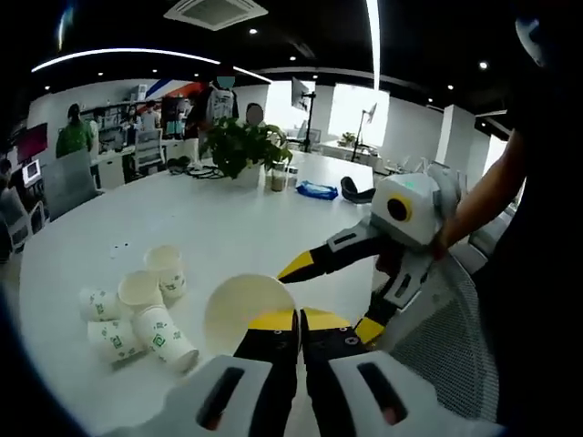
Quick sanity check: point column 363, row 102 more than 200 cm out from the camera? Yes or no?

yes

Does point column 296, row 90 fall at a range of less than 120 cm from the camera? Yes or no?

no

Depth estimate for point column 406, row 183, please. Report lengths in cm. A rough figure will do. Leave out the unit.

15

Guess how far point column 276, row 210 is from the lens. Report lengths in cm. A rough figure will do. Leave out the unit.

66

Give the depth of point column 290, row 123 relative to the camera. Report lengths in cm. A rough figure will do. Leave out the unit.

532

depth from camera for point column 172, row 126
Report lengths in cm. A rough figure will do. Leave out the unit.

299

